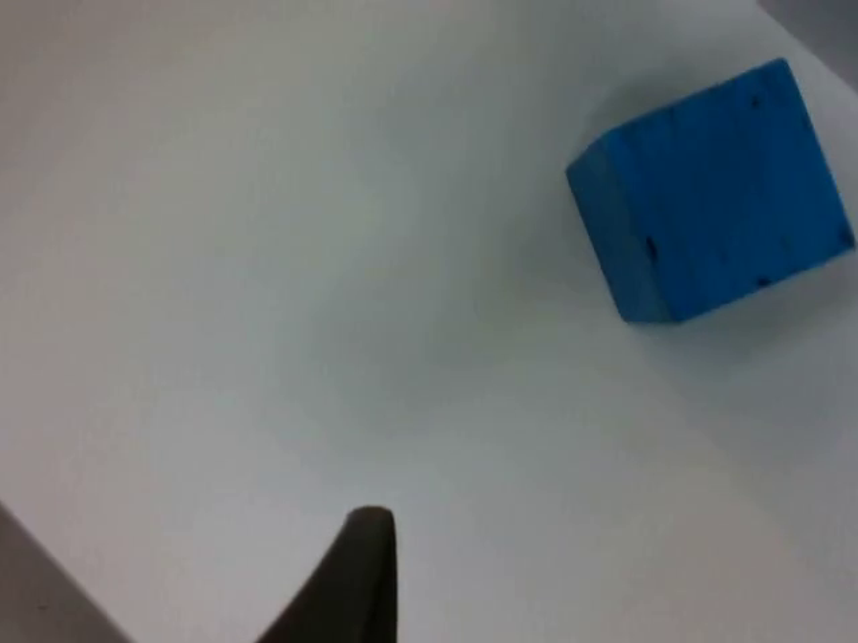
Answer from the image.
**Question:** I'm curious how wide the blue block at x=707, y=197 is. (in cm)
**Answer:** My estimate is 6.5 centimetres.

**Question:** Distance of the blue block at x=707, y=197 from the lens? (in cm)
**Answer:** Maybe 20.2 centimetres.

